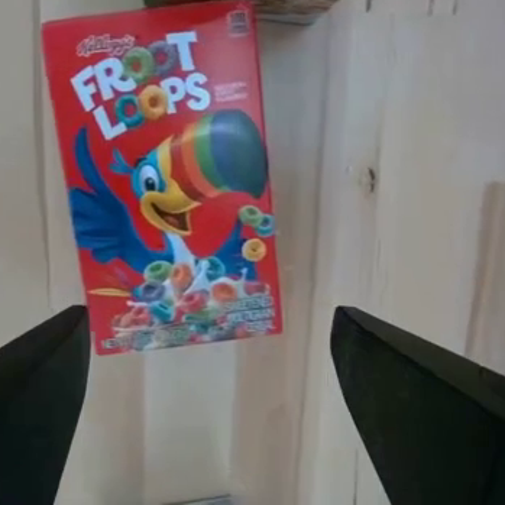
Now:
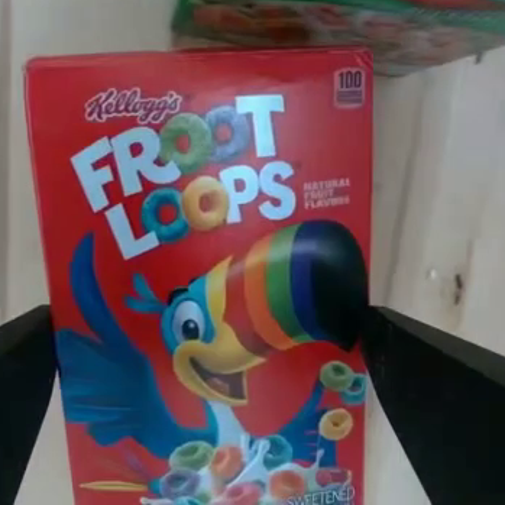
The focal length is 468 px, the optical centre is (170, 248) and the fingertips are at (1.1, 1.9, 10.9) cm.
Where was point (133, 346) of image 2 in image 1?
[116, 196]
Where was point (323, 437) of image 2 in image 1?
[245, 259]
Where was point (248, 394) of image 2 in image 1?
[191, 227]
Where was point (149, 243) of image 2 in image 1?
[120, 129]
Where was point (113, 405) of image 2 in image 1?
[106, 236]
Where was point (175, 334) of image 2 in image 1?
[141, 188]
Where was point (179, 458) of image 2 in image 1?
[150, 273]
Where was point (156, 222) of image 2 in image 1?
[124, 115]
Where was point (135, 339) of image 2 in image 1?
[116, 191]
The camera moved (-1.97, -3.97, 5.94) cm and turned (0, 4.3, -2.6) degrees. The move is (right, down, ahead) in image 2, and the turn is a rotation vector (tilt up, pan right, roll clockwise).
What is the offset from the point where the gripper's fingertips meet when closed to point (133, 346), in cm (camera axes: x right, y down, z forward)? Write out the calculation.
Match in image 1: (116, 196)
Lens distortion: small
Without the rotation = (116, 196) rotated by (0, -4.3, 2.6) degrees = (82, 192)
Shift in y = 192 - 346 = -154 px
Pixels from centre = 192 - 248 = -56 px
Depth = (focal length · move down - pixels from centre · move ahead) / shift = (468 · (-3.97) - (-56) · 5.94) / (-154) = (-1857.96 - (-332.64)) / (-154) = -1525.32 / (-154) = 9.9 cm
Right of the camera = (x - centre x) · depth / focal length = (133 - 170) · 9.9 / 468 = -0.8 cm
Down from the camera = (y - centre y) · depth / focal length = (346 - 248) · 9.9 / 468 = 2.1 cm
Offset = (right, down, depth) - fingertips = (-0.8, 2.1, 9.9) - (1.1, 1.9, 10.9) = (-1.9, 0.2, -1.0) cm
Is that point where the fingertips would close? yes
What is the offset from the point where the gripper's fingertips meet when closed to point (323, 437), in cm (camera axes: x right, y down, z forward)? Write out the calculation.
Match in image 1: (245, 259)
Lens distortion: small
Without the rotation = (245, 259) rotated by (0, -4.3, 2.6) degrees = (209, 261)
Shift in y = 261 - 437 = -176 px
Pixels from centre = 261 - 248 = 13 px
Depth = (focal length · move down - pixels from centre · move ahead) / shift = (468 · (-3.97) - 13 · 5.94) / (-176) = (-1857.96 - 77.22) / (-176) = -1935.18 / (-176) = 11.0 cm
Right of the camera = (x - centre x) · depth / focal length = (323 - 170) · 11.0 / 468 = 3.6 cm
Down from the camera = (y - centre y) · depth / focal length = (437 - 248) · 11.0 / 468 = 4.4 cm
Offset = (right, down, depth) - fingertips = (3.6, 4.4, 11.0) - (1.1, 1.9, 10.9) = (2.5, 2.5, 0.1) cm
Is that point where the fingertips would close? no
